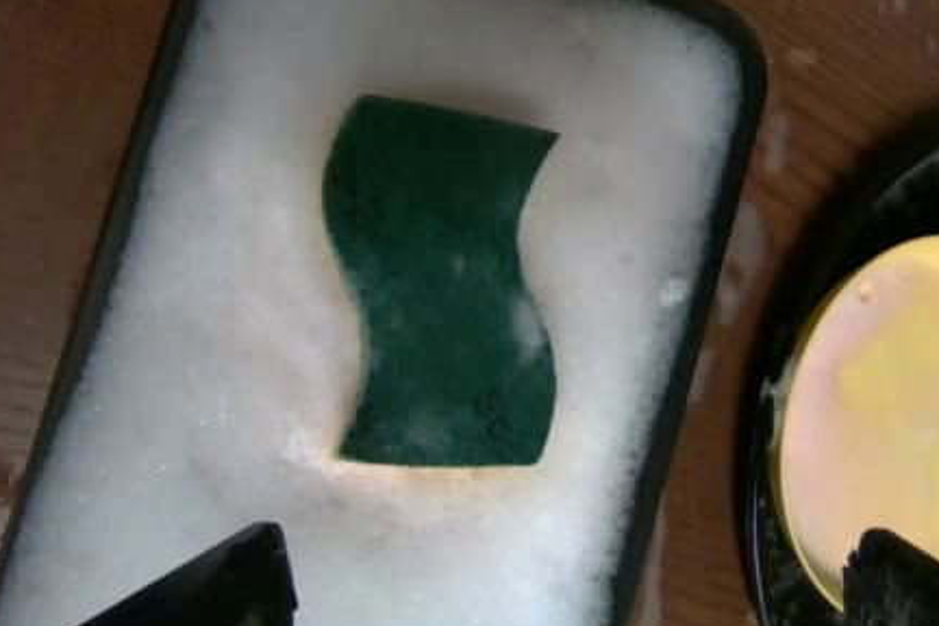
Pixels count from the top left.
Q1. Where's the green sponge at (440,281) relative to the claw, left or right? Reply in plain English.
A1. The side of the gripper that the green sponge at (440,281) is on is the left.

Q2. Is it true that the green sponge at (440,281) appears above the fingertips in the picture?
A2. Yes.

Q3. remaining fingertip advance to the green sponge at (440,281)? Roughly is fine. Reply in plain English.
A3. The approach-axis offset between the TCP and the green sponge at (440,281) is 5 in.

